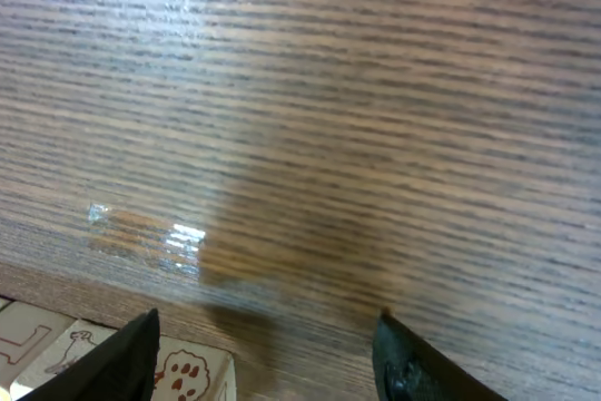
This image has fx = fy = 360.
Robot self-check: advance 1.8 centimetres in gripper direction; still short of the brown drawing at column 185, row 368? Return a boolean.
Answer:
False
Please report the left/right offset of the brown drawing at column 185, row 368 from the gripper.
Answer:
2.5 centimetres to the left
